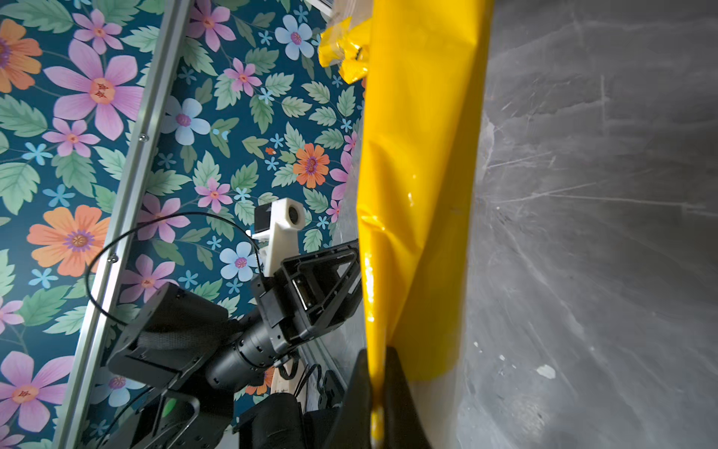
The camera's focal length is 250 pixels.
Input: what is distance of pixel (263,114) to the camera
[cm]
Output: about 57.7 centimetres
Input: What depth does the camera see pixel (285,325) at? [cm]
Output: about 20.8 centimetres
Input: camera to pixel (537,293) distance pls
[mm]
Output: about 214 millimetres
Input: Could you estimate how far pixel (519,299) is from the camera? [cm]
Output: about 22.5 centimetres
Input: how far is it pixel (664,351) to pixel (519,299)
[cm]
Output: about 8.7 centimetres
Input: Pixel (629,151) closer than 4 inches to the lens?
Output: no
